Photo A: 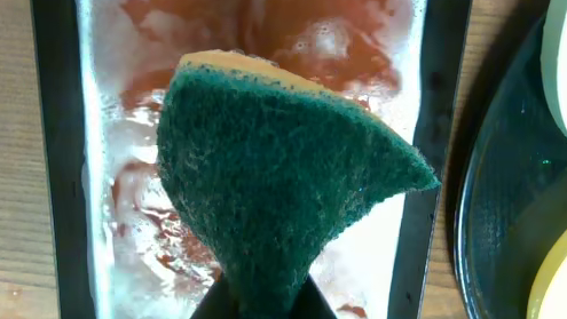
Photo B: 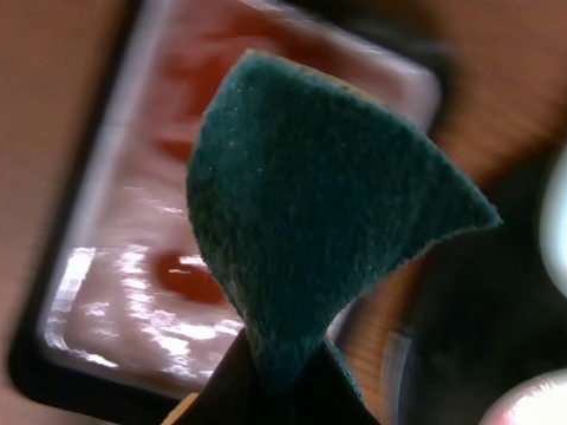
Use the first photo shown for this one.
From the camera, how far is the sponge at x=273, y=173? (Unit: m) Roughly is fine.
0.07
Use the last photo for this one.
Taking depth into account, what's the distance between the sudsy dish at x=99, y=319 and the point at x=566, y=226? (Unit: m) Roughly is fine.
0.31
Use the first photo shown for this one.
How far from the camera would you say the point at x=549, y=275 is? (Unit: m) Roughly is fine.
0.24
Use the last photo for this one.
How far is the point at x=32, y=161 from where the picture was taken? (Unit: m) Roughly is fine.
0.23
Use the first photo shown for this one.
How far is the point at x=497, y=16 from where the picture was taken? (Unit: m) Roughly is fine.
0.21
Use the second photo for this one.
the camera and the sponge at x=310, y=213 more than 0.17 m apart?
No.
